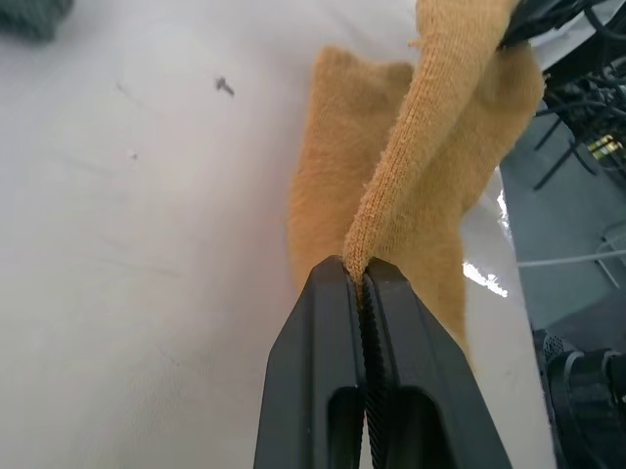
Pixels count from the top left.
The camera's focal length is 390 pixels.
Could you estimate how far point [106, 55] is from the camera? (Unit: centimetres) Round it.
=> 13 cm
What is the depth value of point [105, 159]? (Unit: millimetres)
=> 115 mm
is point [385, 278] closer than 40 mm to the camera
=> no
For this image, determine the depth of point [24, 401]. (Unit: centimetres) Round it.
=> 8 cm
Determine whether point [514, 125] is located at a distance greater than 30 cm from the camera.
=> no
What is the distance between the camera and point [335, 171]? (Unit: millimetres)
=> 147 mm
